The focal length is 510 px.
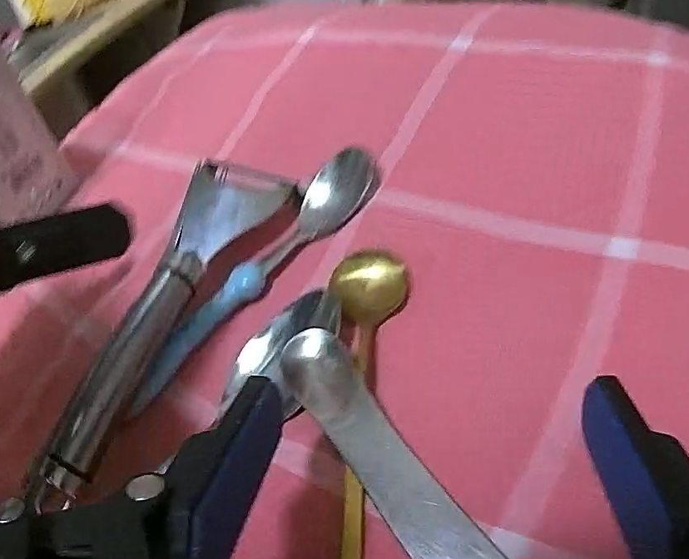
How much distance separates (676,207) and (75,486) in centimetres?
23.0

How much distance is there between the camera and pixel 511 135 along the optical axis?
196mm

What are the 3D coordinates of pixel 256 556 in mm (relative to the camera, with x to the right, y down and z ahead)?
(-27, 77, 126)

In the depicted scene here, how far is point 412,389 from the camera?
14.8 centimetres

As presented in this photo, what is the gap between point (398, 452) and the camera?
5.05 inches

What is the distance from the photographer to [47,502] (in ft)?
0.472

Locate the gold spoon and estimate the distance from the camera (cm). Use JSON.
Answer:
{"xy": [370, 278], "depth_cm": 17.4}

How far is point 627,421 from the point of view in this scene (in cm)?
8.3

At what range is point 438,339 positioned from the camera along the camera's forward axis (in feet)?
0.513

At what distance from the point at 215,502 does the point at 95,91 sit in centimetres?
83.8

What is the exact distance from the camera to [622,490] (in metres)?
0.078

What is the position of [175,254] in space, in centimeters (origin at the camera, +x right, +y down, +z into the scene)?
(-6.9, -1.0, 20.0)

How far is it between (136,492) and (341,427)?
7.1 cm

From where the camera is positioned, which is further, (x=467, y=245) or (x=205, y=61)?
(x=205, y=61)

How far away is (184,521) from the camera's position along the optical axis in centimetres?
7.3

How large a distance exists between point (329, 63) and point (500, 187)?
0.138m

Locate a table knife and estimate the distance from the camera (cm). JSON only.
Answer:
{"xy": [424, 491], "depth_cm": 11.9}

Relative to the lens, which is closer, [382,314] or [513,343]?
[513,343]

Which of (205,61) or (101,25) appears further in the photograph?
(101,25)
